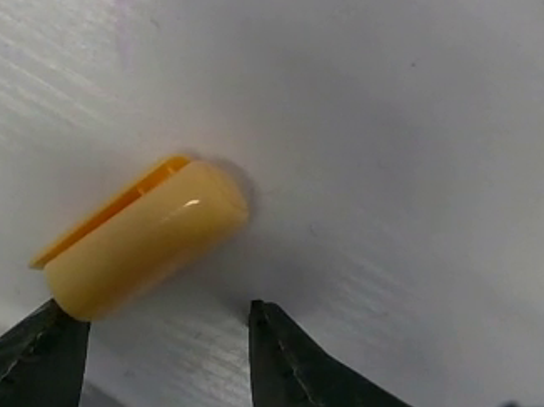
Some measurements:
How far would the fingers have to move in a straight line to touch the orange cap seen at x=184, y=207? 0.034 meters
